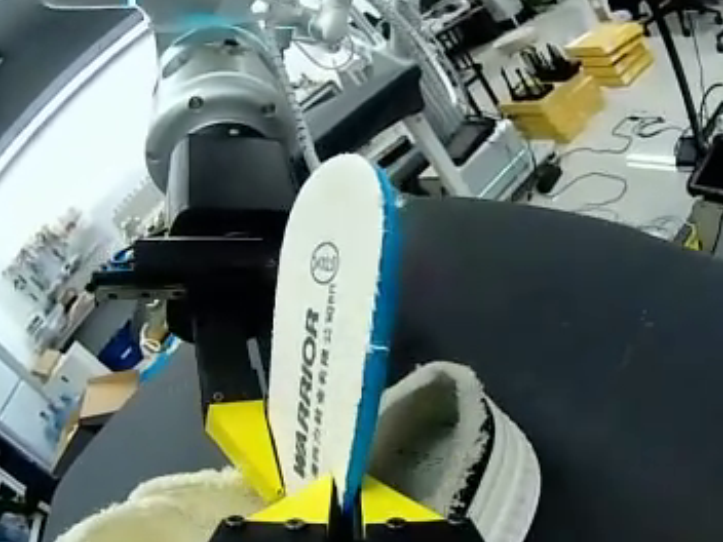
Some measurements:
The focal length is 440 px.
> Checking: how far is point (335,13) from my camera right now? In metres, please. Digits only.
1.163
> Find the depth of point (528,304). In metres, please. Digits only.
0.229
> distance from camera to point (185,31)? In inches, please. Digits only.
10.3
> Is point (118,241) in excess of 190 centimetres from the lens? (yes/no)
Yes.
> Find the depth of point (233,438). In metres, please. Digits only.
0.138
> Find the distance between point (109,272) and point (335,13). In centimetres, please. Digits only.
127.5
